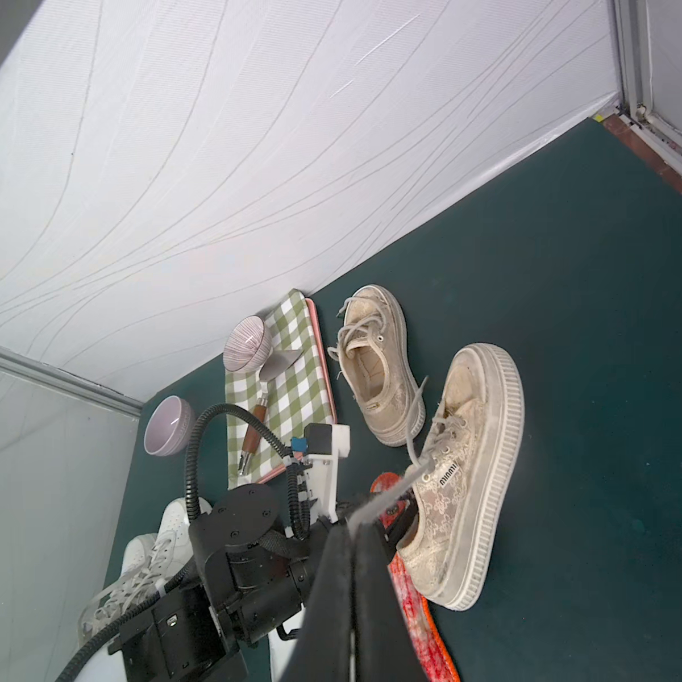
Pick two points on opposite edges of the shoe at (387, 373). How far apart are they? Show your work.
True size ≈ 22.6 cm
Endpoints: (347, 298), (418, 431)
Size in pixels = √((418 - 347)² + (431 - 298)²) = 151 px
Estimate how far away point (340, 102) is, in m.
0.518
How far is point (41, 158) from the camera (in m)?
0.510
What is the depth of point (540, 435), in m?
0.422
